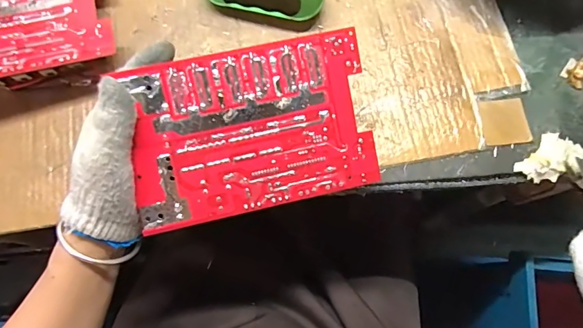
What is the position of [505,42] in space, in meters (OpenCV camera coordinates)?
(0.213, -0.121, 0.393)

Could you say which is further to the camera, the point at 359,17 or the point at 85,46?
the point at 359,17

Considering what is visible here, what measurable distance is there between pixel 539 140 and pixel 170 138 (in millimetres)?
334

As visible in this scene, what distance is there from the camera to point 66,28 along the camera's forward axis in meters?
0.364

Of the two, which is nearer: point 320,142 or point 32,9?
point 320,142

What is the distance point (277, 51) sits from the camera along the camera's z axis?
1.023 ft

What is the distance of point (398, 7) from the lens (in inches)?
16.10

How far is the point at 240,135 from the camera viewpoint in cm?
31.6

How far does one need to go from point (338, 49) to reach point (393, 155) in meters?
0.113

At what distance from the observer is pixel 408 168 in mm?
368

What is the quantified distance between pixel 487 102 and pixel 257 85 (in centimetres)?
22.6

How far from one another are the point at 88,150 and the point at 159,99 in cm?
6.4

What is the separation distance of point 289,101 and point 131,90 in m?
0.121

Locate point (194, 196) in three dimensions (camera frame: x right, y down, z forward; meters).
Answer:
(-0.078, 0.026, 0.317)

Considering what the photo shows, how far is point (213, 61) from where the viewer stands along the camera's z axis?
12.06 inches

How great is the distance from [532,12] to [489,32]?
55 mm

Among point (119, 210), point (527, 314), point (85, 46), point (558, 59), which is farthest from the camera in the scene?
point (527, 314)

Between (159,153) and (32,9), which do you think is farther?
(32,9)

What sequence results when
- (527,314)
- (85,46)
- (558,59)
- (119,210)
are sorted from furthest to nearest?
(527,314) > (558,59) > (85,46) > (119,210)

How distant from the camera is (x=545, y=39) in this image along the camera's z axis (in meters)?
0.400

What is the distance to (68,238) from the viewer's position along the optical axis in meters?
0.299

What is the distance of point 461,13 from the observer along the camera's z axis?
40.4 centimetres

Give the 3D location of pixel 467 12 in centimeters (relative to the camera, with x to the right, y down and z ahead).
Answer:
(18.0, -15.4, 40.4)
